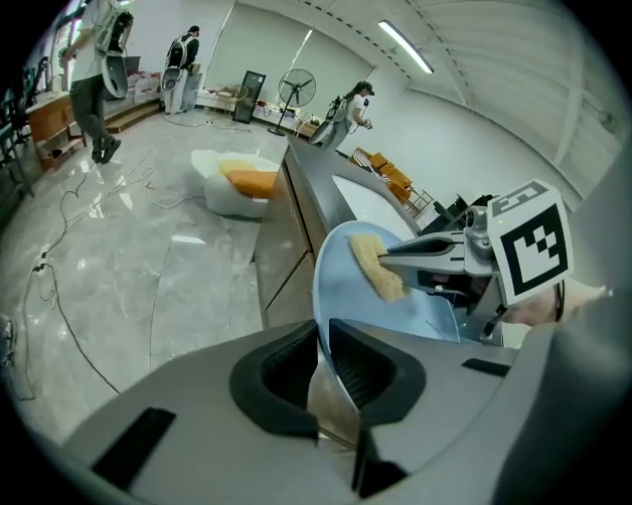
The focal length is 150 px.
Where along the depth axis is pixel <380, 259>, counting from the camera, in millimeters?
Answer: about 171 millimeters
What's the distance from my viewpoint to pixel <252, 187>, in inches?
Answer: about 29.2 inches
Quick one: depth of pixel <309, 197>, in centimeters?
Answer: about 26.3 centimeters
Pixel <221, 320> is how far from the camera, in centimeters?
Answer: about 62.4 centimeters
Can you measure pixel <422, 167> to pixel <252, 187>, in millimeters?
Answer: about 3372 millimeters
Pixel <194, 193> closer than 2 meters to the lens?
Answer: yes
